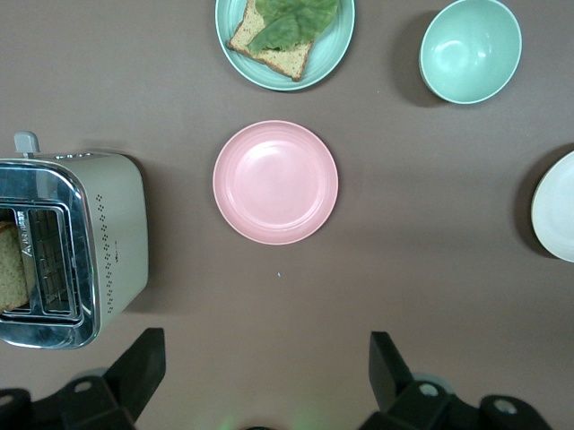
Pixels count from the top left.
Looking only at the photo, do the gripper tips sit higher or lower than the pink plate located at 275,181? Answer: lower
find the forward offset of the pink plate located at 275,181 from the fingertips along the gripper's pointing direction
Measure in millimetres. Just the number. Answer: 411
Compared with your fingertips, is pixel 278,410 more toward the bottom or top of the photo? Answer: bottom
